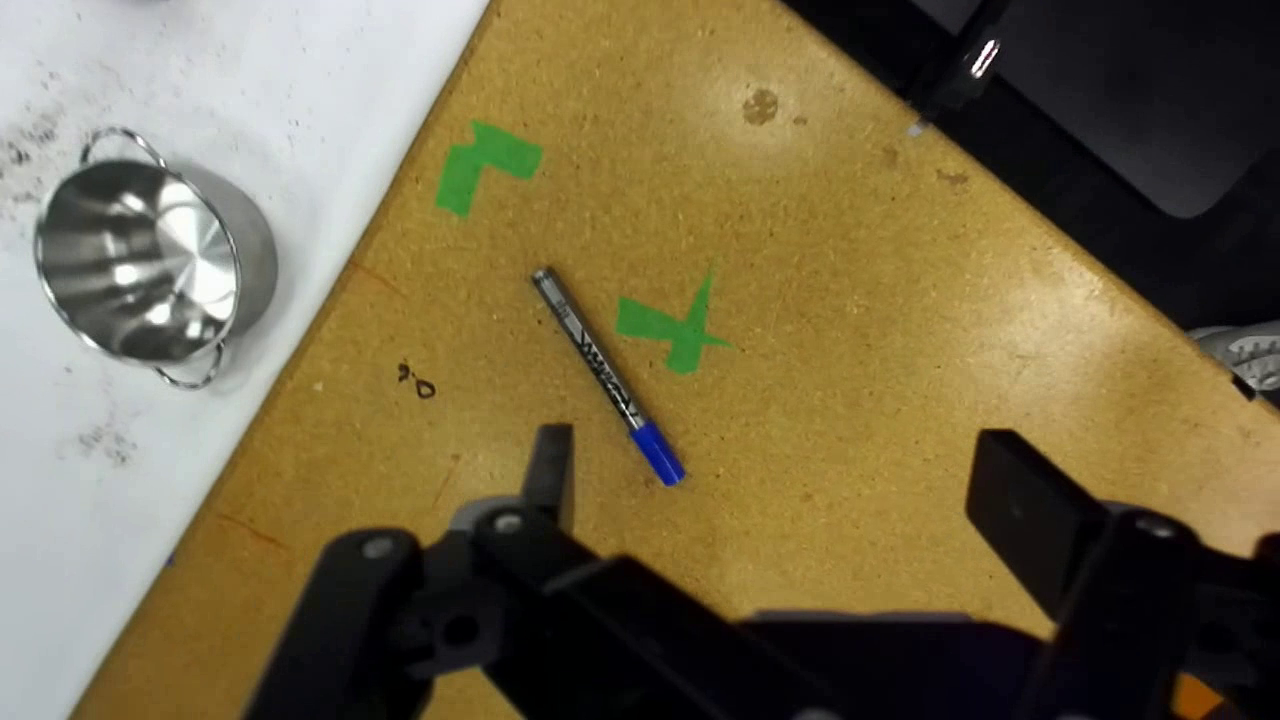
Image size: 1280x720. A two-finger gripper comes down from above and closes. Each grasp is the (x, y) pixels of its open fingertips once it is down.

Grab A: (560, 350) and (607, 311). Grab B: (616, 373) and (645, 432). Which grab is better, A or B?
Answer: A

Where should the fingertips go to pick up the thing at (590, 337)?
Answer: [[589, 388], [636, 360]]

